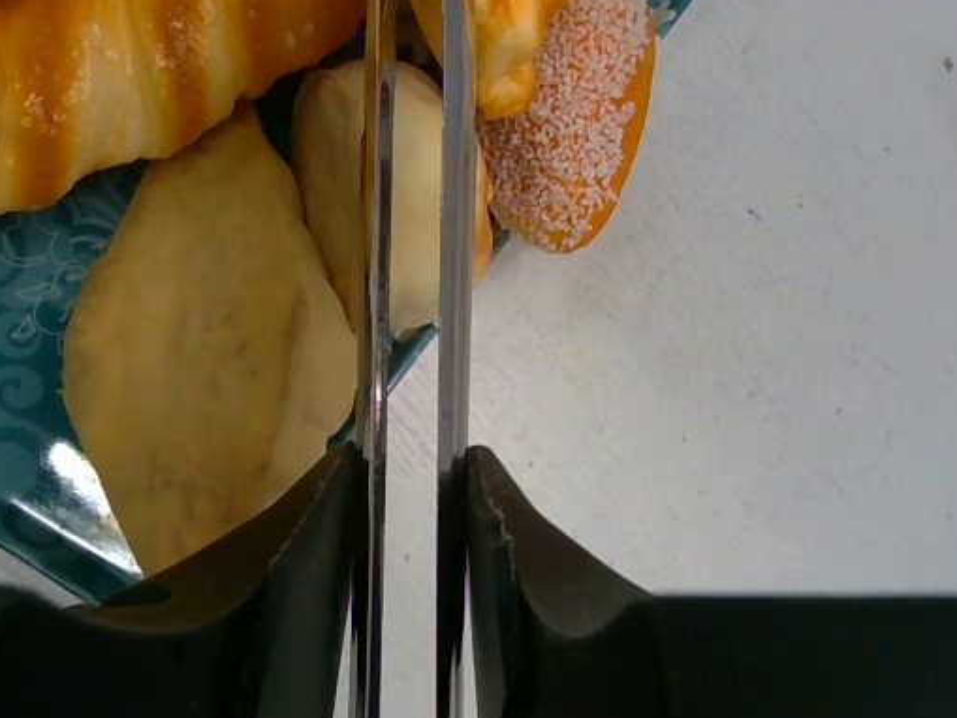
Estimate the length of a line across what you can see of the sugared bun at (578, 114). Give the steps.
Real size ~ 8.8 cm
Opposite edges: (509, 227), (646, 3)
Size in the image = sqrt((646 - 509)**2 + (227 - 3)**2) = 263 px
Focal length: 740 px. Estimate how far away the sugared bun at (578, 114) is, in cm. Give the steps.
Depth = focal length * real size / size in the image = 740 * 8.8 / 263 = 24.8 cm
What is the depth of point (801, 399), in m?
0.324
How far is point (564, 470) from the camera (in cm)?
29.0
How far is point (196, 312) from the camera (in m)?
0.203
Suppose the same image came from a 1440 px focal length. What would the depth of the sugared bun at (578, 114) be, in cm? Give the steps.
Depth = focal length * real size / size in the image = 1440 * 8.8 / 263 = 48.2 cm
